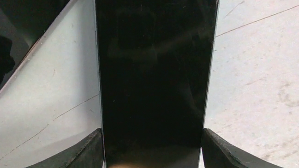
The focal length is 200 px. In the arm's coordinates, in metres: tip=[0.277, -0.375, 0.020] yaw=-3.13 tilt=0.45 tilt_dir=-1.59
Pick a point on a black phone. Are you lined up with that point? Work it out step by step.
Black phone: pixel (155, 79)
Where the gripper would land: (155, 131)
Gap right in the image ≈ 0.001 m
Gap up in the image ≈ 0.044 m
Image right, in the arm's axes = (cos(yaw), sin(yaw)) = (cos(-3.13), sin(-3.13)) = (-1.000, -0.012)
Image up, in the arm's axes = (-sin(yaw), cos(yaw)) = (0.012, -1.000)
Move = gap right × image right + gap up × image up = 0.001 × (-1.000, -0.012) + 0.044 × (0.012, -1.000) = (0.000, -0.044) m
Goal = tip + move = (0.277, -0.375) + (0.000, -0.044) = (0.277, -0.419) m
Length of the move = √(0.000² + (-0.044)²) = 0.044 m
Lined up (within 0.02 m)? 0.044 ≥ 0.02, so no
